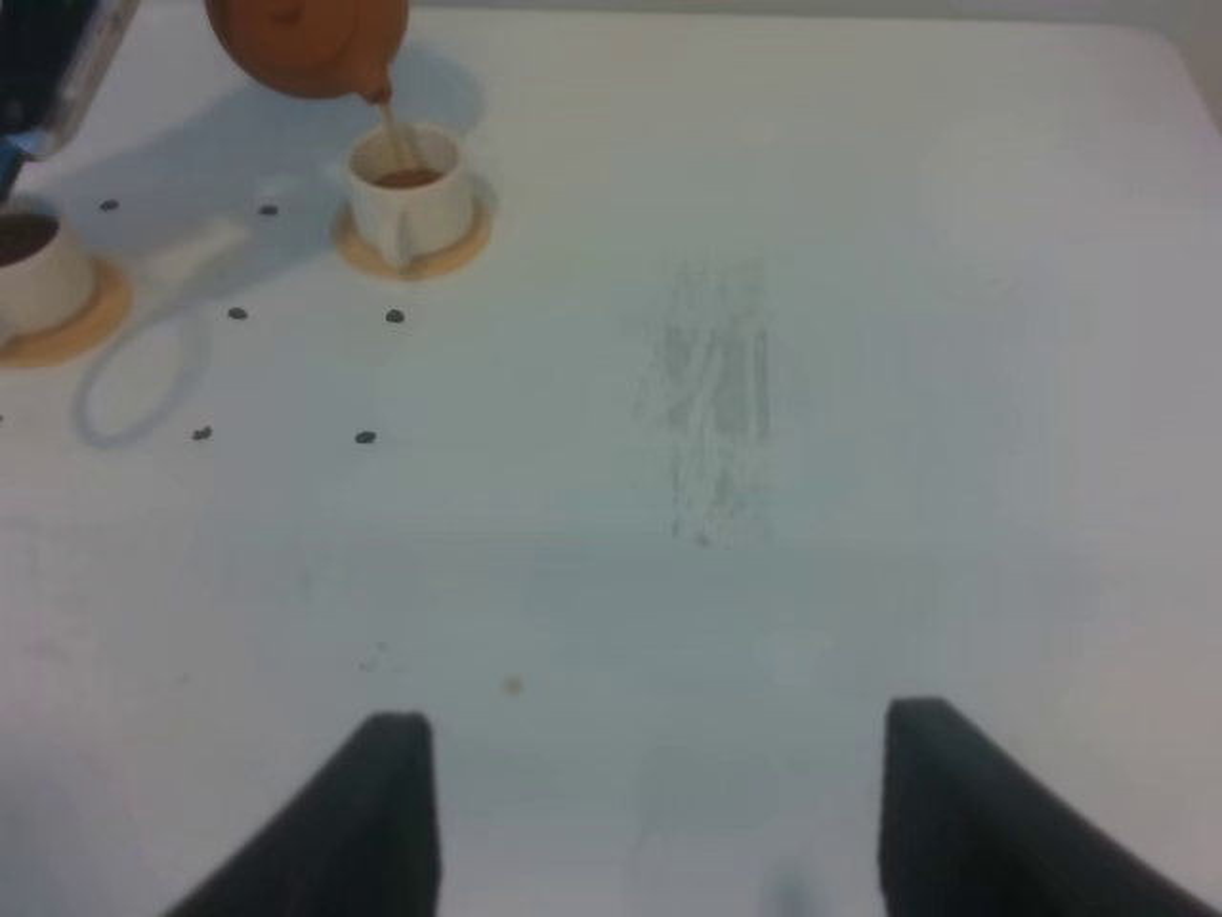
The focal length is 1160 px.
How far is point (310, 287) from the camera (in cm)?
53.0
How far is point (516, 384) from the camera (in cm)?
48.8
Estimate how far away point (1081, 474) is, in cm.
45.4
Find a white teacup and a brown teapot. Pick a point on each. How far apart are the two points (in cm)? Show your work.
White teacup: pixel (409, 224), depth ≈ 51.5 cm
Brown teapot: pixel (312, 48), depth ≈ 43.7 cm
Difference across the image ≈ 5.4 cm
Depth difference = 51.5 − 43.7 = 7.8 cm
Total distance = √(difference across the image² + depth difference²) = √(5.4² + 7.8²) = 9.5 cm
